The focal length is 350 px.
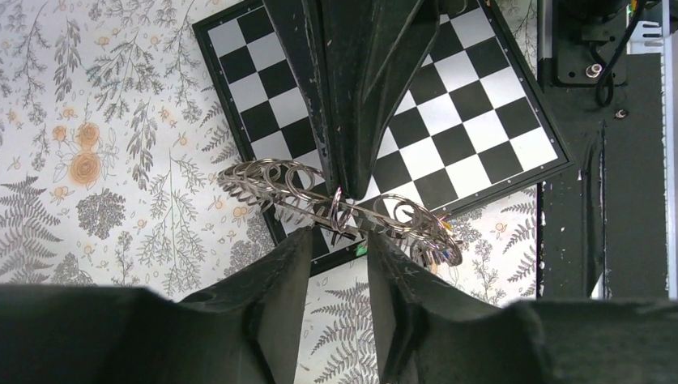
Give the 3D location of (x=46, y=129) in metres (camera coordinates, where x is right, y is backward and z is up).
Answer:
(-0.362, -0.430, 0.078)

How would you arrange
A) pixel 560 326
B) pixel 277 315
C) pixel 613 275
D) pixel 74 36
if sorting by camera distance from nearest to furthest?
pixel 560 326 < pixel 277 315 < pixel 613 275 < pixel 74 36

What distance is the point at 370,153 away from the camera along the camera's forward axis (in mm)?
129

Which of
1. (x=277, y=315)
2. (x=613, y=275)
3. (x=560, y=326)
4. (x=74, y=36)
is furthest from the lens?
(x=74, y=36)

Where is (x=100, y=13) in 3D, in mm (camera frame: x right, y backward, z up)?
(-302, -440, 226)

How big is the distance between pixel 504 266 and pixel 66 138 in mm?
531

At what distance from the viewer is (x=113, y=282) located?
15.75 inches

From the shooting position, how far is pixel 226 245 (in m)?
0.392

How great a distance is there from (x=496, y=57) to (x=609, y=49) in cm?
12.0

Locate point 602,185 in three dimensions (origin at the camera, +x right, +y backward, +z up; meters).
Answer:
(0.275, -0.358, 0.007)

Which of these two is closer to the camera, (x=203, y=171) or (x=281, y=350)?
(x=281, y=350)

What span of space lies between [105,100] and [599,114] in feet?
1.860

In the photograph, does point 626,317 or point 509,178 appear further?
point 509,178

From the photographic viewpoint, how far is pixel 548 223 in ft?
1.182

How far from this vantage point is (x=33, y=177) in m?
0.424

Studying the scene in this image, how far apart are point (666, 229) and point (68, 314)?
18.73 inches

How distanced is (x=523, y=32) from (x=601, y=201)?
0.202m

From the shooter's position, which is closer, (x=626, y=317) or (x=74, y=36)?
(x=626, y=317)

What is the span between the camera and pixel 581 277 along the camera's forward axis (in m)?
0.351

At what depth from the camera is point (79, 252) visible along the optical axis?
40.8 centimetres

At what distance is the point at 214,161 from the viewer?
0.404 m

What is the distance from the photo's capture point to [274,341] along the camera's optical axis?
0.071 metres

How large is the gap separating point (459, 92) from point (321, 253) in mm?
221
